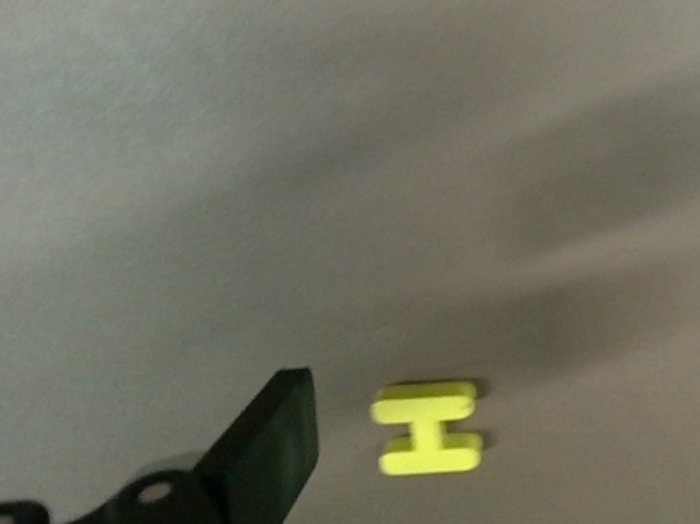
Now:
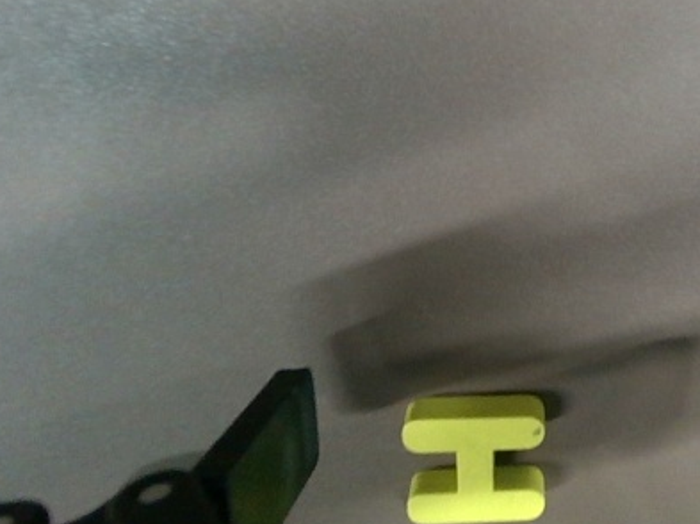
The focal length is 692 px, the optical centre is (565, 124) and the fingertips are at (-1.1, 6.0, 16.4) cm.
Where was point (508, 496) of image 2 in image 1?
[452, 453]
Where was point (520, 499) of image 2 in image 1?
[461, 455]
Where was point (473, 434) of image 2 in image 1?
[423, 409]
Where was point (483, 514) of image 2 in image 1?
[433, 466]
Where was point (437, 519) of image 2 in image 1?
[400, 471]
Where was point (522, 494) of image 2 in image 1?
[463, 451]
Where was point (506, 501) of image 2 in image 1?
[450, 457]
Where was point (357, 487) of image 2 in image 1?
[345, 448]
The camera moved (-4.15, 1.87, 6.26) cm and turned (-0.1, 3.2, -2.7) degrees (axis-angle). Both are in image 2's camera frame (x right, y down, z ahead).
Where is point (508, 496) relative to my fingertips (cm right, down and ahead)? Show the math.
Same point in image 1: (452, 453)
Lens distortion: small
With the camera's turn undone = (452, 453) rotated by (0.1, -3.2, 2.7) degrees = (396, 449)
Shift in x = 396 − 508 = -112 px
Pixels from centre = 396 − 565 = -169 px
Depth = (focal length × move right − pixels from centre × move ahead) ÷ shift = (692 × (-4.15) − (-169) × 6.26) ÷ (-112) = (-2871.8 − (-1057.94)) ÷ (-112) = -1813.86 ÷ (-112) = 16.2 cm
Right of the camera = (x − centre x) × depth ÷ focal length = (508 − 565) × 16.2 ÷ 692 = -1.3 cm
Down from the camera = (y − centre y) × depth ÷ focal length = (496 − 124) × 16.2 ÷ 692 = 8.7 cm
From the fingertips = (right, down, depth) − fingertips = (-1.3, 8.7, 16.2) − (-1.1, 6.0, 16.4) = (-0.2, 2.7, -0.2) cm
Is that point where the fingertips would close? no
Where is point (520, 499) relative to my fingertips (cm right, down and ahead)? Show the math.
Same point in image 1: (461, 455)
Lens distortion: small
With the camera's turn undone = (461, 455) rotated by (0.1, -3.2, 2.7) degrees = (406, 451)
Shift in x = 406 − 520 = -114 px
Pixels from centre = 406 − 565 = -159 px
Depth = (focal length × move right − pixels from centre × move ahead) ÷ shift = (692 × (-4.15) − (-159) × 6.26) ÷ (-114) = (-2871.8 − (-995.34)) ÷ (-114) = -1876.46 ÷ (-114) = 16.5 cm
Right of the camera ≈ -1.1 cm
Down from the camera ≈ 9.1 cm
From the fingertips = (right, down, depth) − fingertips = (-1.1, 9.1, 16.5) − (-1.1, 6.0, 16.4) = (0.0, 3.1, 0.1) cm
Is that point where the fingertips would close? no
